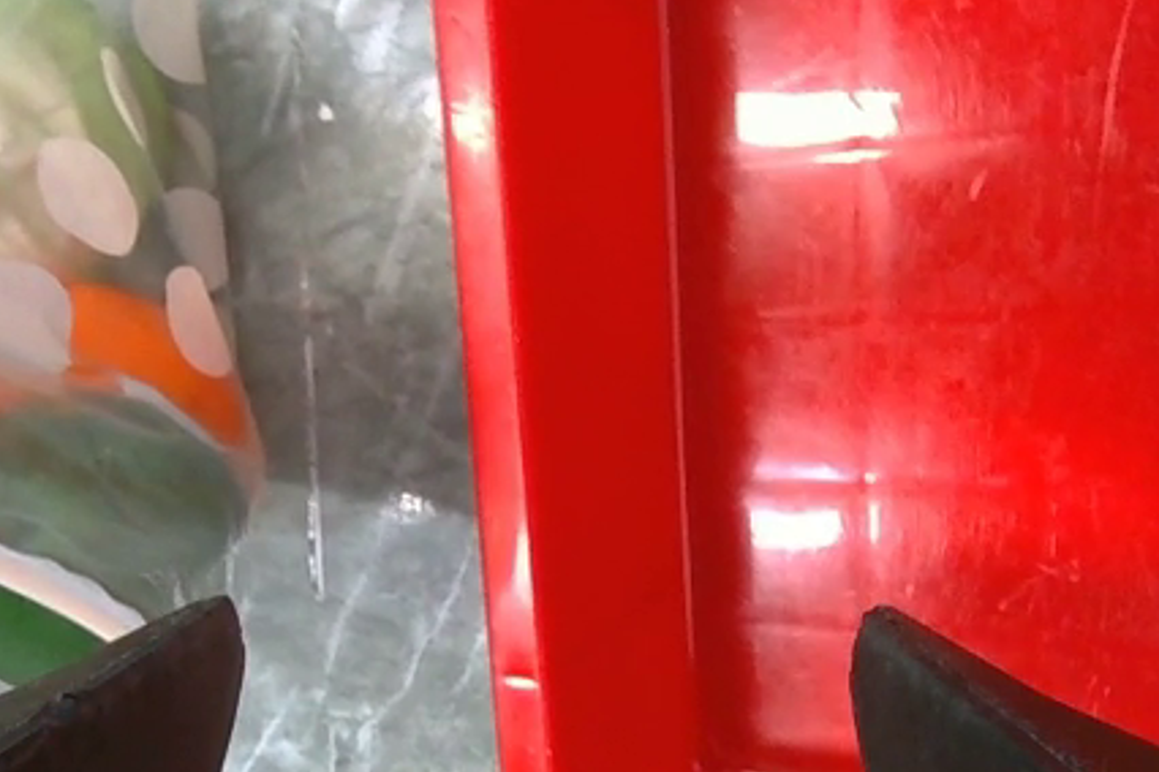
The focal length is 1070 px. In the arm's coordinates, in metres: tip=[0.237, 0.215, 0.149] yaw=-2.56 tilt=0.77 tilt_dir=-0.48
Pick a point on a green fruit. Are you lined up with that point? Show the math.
Green fruit: at (14, 640)
Where the gripper would land if lowered straight down: (792, 469)
Gap right in the image ≈ -0.145 m
Gap up in the image ≈ -0.031 m
Image right, in the arm's axes = (cos(yaw), sin(yaw)) = (cos(-2.56), sin(-2.56)) = (-0.836, -0.549)
Image up, in the arm's axes = (-sin(yaw), cos(yaw)) = (0.549, -0.836)
Move = gap right * image right + gap up * image up = -0.145 * (-0.836, -0.549) + (-0.031) * (0.549, -0.836) = (0.104, 0.106) m
Target = tip + move = (0.237, 0.215) + (0.104, 0.106) = (0.341, 0.321) m
Length of the move = sqrt(0.104^2 + 0.106^2) = 0.148 m
Lined up (within 0.02 m)? 0.148 >= 0.02, so no
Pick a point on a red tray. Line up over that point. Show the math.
Red tray: at (945, 218)
Where the gripper would land if lowered straight down: (792, 469)
Gap right in the image ≈ 0.032 m
Gap up in the image ≈ 0.060 m
Image right, in the arm's axes = (cos(yaw), sin(yaw)) = (cos(-2.56), sin(-2.56)) = (-0.836, -0.549)
Image up, in the arm's axes = (-sin(yaw), cos(yaw)) = (0.549, -0.836)
Move = gap right * image right + gap up * image up = 0.032 * (-0.836, -0.549) + 0.060 * (0.549, -0.836) = (0.006, -0.068) m
Target = tip + move = (0.237, 0.215) + (0.006, -0.068) = (0.243, 0.147) m
Length of the move = sqrt(0.006^2 + (-0.068)^2) = 0.068 m
Already lined up (within 0.02 m)? 0.068 >= 0.02, so no
